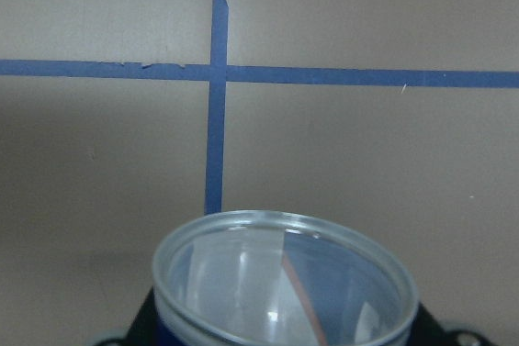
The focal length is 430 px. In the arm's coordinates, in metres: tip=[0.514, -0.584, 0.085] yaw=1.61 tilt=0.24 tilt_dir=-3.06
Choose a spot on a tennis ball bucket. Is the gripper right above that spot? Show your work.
Tennis ball bucket: at (255, 284)
Where the gripper would land: (270, 277)
Gap right in the image: about -0.007 m
Gap up in the image: about -0.004 m
Image right, in the arm's axes = (cos(yaw), sin(yaw)) = (cos(1.61), sin(1.61)) = (-0.039, 0.999)
Image up, in the arm's axes = (-sin(yaw), cos(yaw)) = (-0.999, -0.039)
Move = gap right * image right + gap up * image up = -0.007 * (-0.039, 0.999) + (-0.004) * (-0.999, -0.039) = (0.004, -0.007) m
New position = tip + move = (0.514, -0.584) + (0.004, -0.007) = (0.518, -0.591) m
Length of the move = sqrt(0.004^2 + (-0.007)^2) = 0.008 m
Lined up (within 0.02 m)? 0.008 < 0.02, so yes
